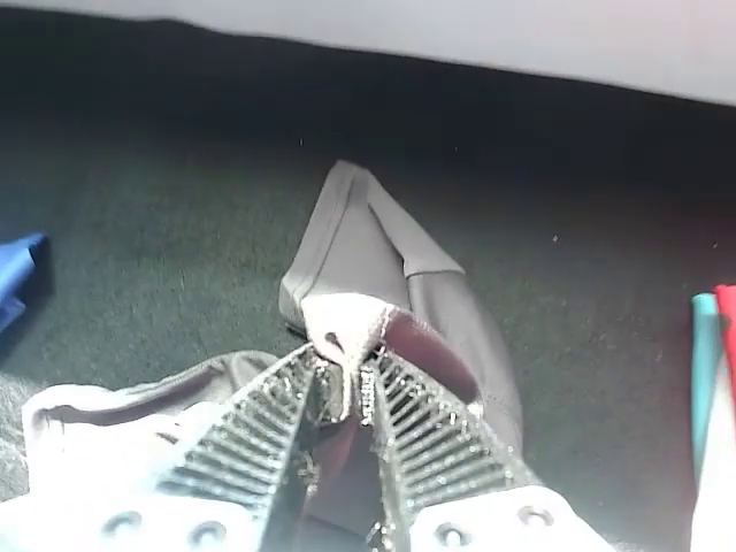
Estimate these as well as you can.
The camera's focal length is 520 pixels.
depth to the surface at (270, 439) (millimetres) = 96
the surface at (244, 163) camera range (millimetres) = 357
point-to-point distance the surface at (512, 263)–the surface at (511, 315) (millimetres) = 32
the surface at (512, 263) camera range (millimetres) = 312
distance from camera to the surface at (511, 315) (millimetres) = 303
